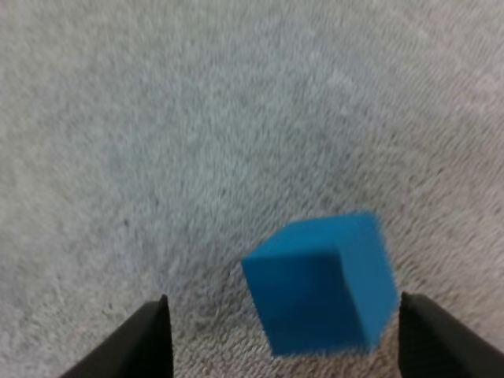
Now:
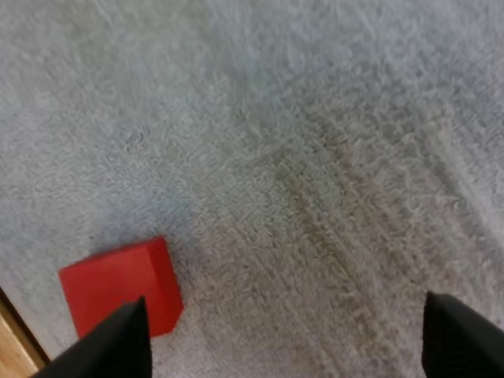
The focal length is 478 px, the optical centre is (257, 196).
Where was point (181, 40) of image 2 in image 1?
out of view
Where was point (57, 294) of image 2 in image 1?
out of view
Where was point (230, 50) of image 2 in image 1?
out of view
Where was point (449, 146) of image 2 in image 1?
out of view
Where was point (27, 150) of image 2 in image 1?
out of view
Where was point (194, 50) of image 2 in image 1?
out of view
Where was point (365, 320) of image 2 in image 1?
out of view
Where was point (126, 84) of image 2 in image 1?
out of view
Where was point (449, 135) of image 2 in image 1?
out of view
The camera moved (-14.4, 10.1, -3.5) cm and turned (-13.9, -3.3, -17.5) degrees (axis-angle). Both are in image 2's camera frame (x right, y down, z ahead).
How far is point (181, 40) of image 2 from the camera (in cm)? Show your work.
Same point in image 1: out of view, so can't triangulate
Estimated depth ≈ 24.2 cm
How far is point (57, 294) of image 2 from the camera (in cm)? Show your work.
Same point in image 1: out of view, so can't triangulate
Estimated depth ≈ 24.3 cm
